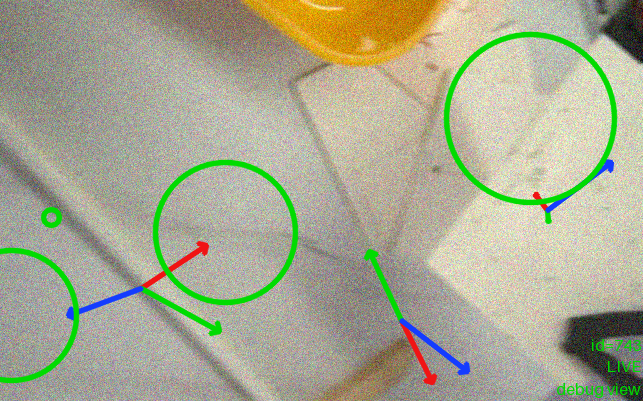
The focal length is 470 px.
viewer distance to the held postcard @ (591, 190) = 20.8cm
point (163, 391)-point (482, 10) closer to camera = Point (482, 10)
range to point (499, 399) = 49.6cm
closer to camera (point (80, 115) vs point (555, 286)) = Point (555, 286)
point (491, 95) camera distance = 33.1cm
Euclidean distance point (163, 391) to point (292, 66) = 23.7cm
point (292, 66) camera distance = 29.5cm
